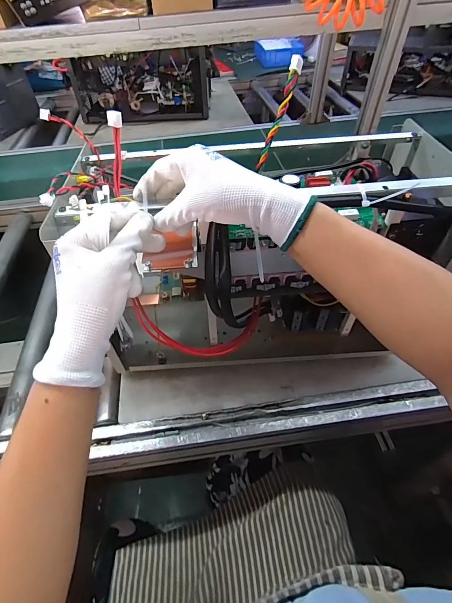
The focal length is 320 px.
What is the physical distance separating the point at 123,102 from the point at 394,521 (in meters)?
1.76

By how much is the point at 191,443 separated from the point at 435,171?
0.48 meters

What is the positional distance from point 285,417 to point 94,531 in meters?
0.89

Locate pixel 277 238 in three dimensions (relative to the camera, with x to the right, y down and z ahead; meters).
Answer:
(0.044, -0.058, 0.280)

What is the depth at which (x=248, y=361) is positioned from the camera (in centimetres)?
55.1

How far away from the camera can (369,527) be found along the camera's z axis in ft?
4.04

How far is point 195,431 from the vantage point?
503 millimetres

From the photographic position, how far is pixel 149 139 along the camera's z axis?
3.501 ft

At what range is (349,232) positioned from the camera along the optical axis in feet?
0.82

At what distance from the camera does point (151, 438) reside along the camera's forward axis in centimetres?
49.7

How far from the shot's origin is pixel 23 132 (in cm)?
118.3

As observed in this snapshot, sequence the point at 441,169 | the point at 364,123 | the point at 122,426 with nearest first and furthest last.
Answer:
the point at 441,169 < the point at 122,426 < the point at 364,123

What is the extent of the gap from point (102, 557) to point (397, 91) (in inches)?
67.70

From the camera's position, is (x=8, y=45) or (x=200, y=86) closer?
(x=8, y=45)

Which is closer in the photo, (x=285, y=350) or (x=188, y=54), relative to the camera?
(x=285, y=350)

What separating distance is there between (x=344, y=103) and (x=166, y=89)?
798mm

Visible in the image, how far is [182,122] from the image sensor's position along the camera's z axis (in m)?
1.16

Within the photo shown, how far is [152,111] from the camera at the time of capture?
1201 mm

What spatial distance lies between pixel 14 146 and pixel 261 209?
1.32m

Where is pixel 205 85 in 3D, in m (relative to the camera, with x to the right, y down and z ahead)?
(-0.080, -0.814, 1.074)

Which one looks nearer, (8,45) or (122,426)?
(122,426)

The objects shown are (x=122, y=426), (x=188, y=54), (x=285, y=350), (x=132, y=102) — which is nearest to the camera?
(x=122, y=426)

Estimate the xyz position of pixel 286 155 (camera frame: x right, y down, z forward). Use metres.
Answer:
(0.197, -0.483, 0.990)
